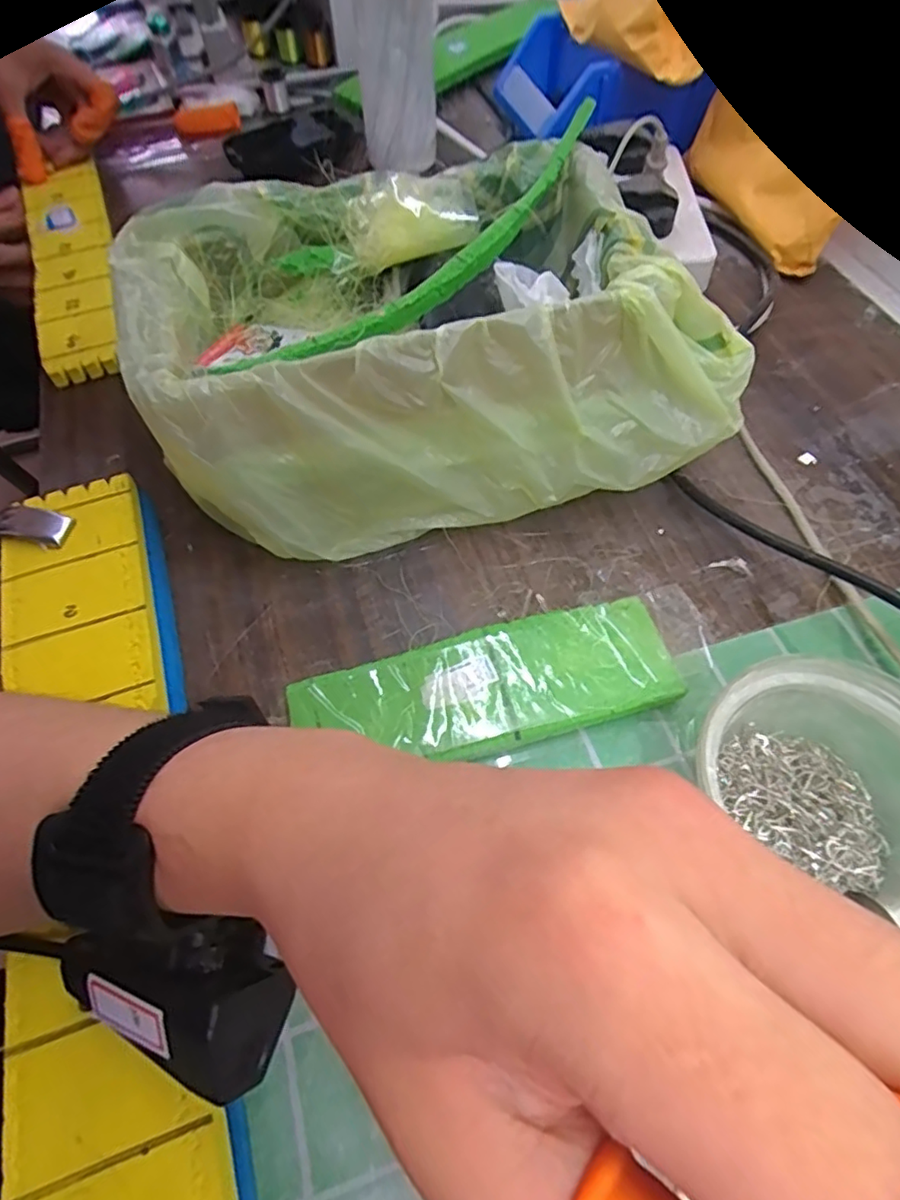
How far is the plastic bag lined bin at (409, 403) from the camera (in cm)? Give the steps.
Endpoints: (136, 411), (691, 275)
Actual span ≈ 31.2 cm
Span in the image = √((691 − 136)² + (411 − 275)²) = 571 px
Focal length ≈ 600 px
Distance from the camera = focal length × actual span / span in the image = 600 × 31.2 / 571 = 32.8 cm
